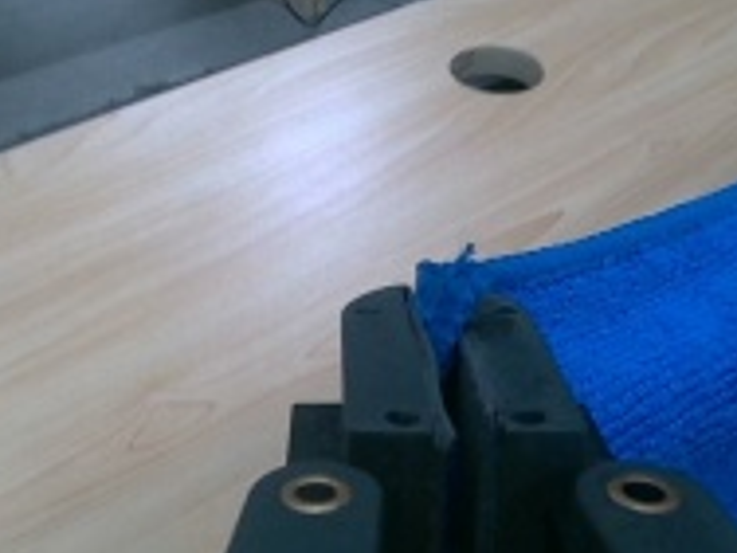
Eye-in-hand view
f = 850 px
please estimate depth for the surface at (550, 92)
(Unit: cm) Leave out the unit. 43.7
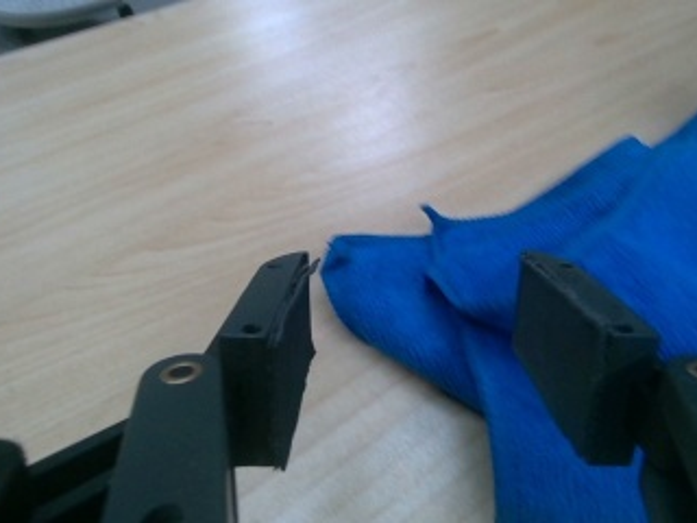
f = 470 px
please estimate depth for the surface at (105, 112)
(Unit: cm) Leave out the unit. 27.7
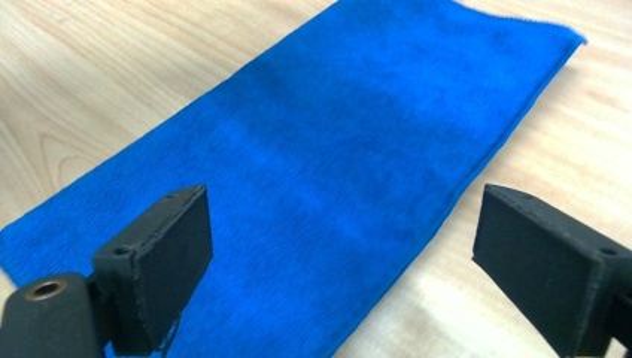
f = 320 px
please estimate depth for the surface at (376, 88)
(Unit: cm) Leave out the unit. 20.3
